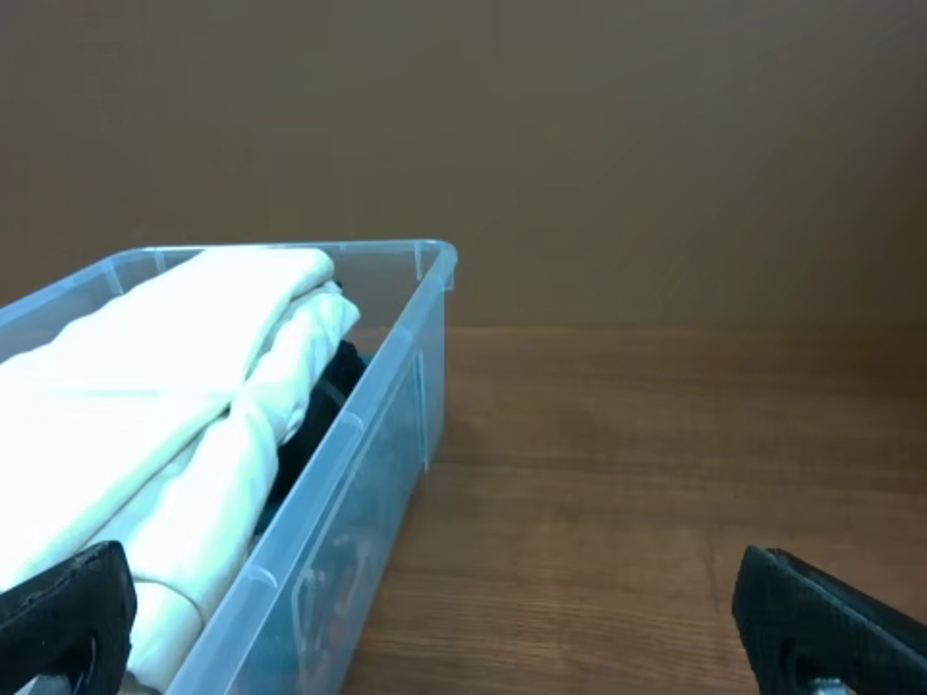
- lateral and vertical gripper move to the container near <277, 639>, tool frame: left by 0.050 m and down by 0.079 m
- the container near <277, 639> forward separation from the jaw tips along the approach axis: 0.055 m
